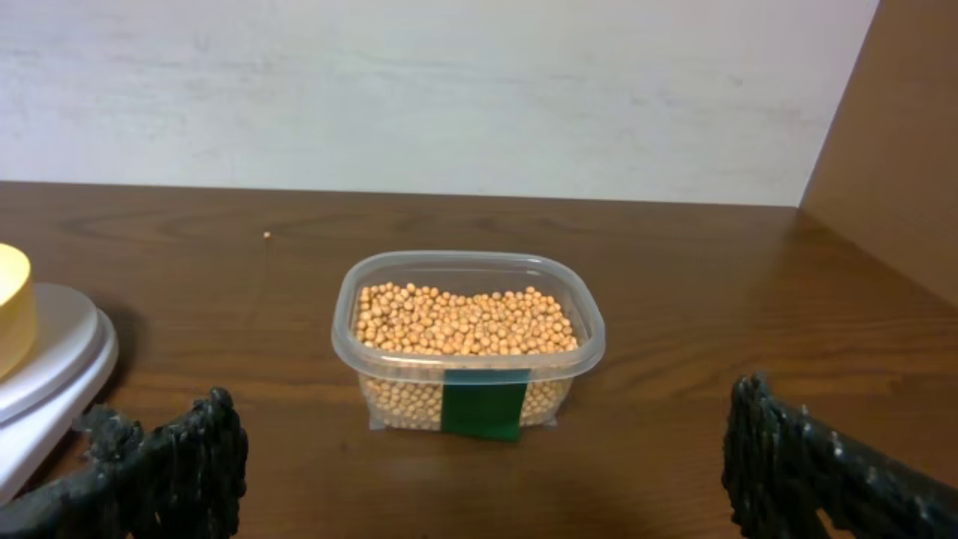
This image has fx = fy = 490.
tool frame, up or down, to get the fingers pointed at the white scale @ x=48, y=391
down
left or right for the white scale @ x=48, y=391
left
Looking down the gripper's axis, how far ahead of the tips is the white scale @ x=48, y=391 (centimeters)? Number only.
14
